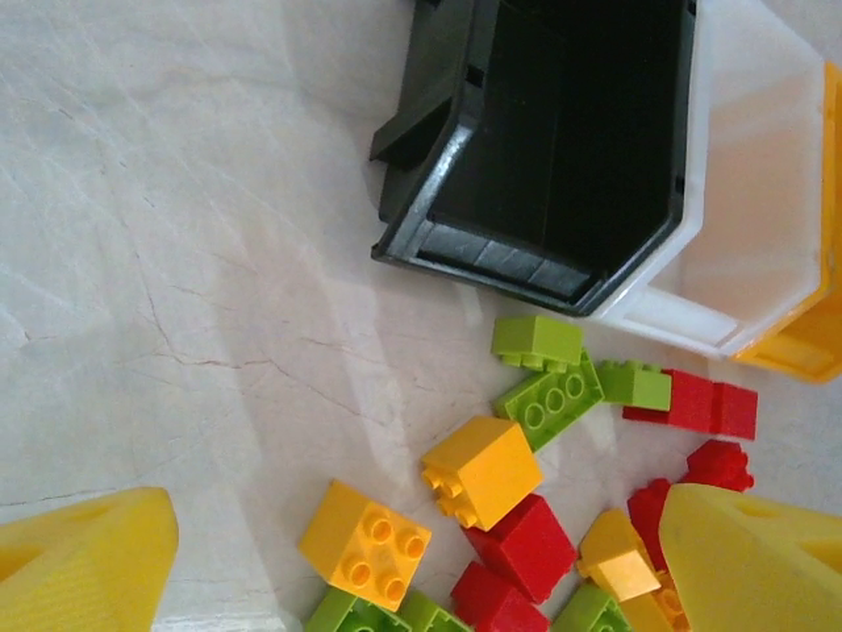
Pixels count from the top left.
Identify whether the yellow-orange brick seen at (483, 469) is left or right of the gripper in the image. right
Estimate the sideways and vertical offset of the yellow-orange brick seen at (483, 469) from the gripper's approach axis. right by 3.0 cm / down by 8.5 cm
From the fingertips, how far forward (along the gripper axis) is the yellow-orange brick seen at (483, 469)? 10.4 cm
